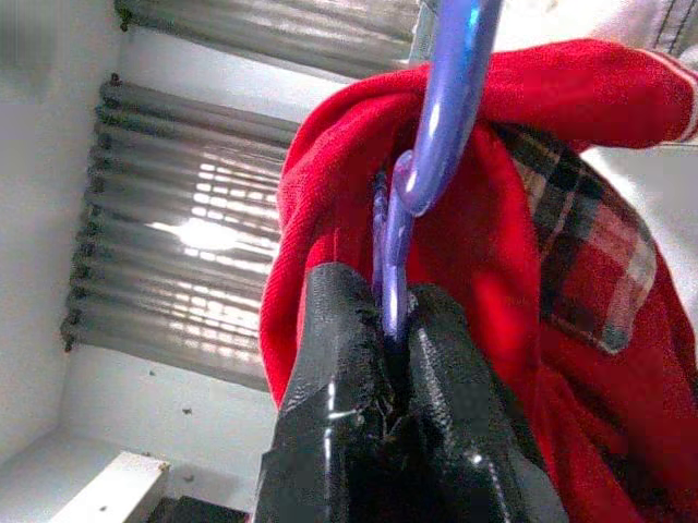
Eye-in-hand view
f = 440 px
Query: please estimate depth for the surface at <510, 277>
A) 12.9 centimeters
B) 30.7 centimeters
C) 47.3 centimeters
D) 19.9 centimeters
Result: A
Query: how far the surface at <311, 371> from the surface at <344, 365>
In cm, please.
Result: 0.5 centimeters.
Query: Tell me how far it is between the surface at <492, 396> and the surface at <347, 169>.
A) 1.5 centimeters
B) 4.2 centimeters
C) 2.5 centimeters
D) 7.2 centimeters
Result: D
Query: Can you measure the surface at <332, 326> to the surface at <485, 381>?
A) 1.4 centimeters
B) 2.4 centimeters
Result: B
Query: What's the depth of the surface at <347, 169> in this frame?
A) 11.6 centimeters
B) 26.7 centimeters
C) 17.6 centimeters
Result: A
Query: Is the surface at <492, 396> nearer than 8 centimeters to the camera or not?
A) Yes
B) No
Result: A
